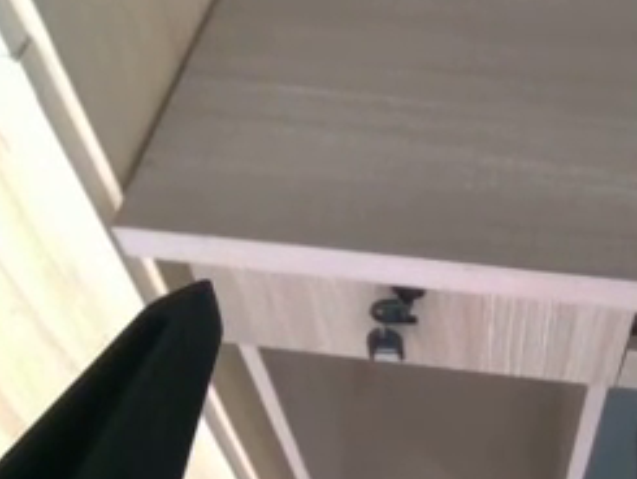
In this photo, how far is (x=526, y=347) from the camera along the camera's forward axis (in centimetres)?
57.0

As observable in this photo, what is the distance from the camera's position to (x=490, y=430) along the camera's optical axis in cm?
104.5

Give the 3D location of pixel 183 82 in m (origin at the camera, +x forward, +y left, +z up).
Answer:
(0.610, 0.087, 0.102)

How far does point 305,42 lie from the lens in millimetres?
626

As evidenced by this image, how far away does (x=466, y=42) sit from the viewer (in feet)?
2.00

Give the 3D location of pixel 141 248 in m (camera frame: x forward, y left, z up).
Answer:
(0.544, 0.104, -0.008)

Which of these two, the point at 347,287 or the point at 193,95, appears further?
the point at 193,95

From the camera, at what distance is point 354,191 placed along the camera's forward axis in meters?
0.53

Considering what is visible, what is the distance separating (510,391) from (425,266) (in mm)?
637

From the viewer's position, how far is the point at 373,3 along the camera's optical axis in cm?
64.8

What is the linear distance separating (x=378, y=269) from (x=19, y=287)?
277mm

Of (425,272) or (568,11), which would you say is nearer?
(425,272)

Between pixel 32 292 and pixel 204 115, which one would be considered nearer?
pixel 204 115

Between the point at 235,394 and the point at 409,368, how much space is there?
382 millimetres

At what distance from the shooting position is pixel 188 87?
1.990ft

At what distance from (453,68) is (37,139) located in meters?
0.26

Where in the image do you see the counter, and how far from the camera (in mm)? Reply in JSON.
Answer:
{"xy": [495, 121], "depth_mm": 558}

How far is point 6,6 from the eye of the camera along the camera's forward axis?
1.493ft
